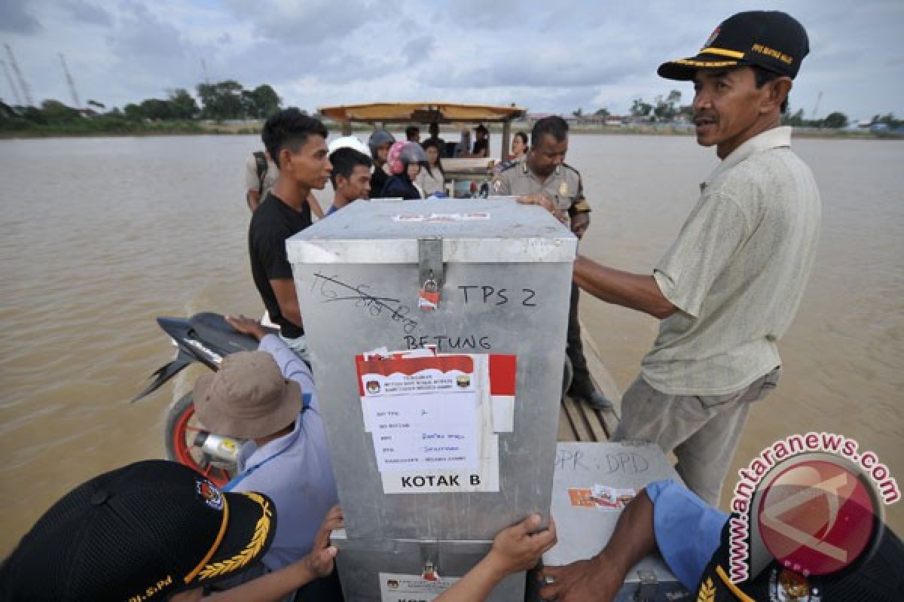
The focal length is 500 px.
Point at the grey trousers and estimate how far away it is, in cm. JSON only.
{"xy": [691, 428], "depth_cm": 147.7}
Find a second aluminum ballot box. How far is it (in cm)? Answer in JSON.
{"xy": [435, 360], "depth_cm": 86.0}
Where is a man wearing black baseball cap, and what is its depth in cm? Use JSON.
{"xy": [722, 256], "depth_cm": 118.3}
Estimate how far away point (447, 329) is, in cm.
84.0
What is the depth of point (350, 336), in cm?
85.9
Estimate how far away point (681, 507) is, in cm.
116.5
